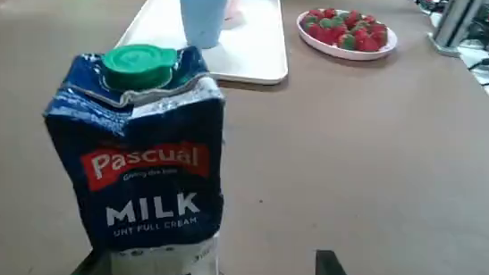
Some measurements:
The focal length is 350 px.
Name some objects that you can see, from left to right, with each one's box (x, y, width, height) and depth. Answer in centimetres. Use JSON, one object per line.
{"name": "white oval plate", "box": [296, 12, 102, 49], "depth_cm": 58.0}
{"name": "red strawberry", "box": [300, 14, 18, 15], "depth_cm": 64.0}
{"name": "red strawberry", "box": [307, 24, 16, 16], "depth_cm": 61.4}
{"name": "red strawberry", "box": [320, 28, 16, 18], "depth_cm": 60.1}
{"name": "red strawberry", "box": [333, 24, 15, 17], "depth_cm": 61.4}
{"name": "red strawberry", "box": [337, 33, 19, 17], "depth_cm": 59.1}
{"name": "red strawberry", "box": [344, 10, 17, 19], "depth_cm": 65.6}
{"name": "red strawberry", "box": [351, 27, 17, 12], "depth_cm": 60.9}
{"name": "red strawberry", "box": [354, 32, 15, 19], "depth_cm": 60.2}
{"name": "red strawberry", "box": [356, 38, 23, 14], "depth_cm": 59.0}
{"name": "red strawberry", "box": [368, 22, 19, 12], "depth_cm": 63.3}
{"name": "red strawberry", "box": [371, 31, 17, 17], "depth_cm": 61.3}

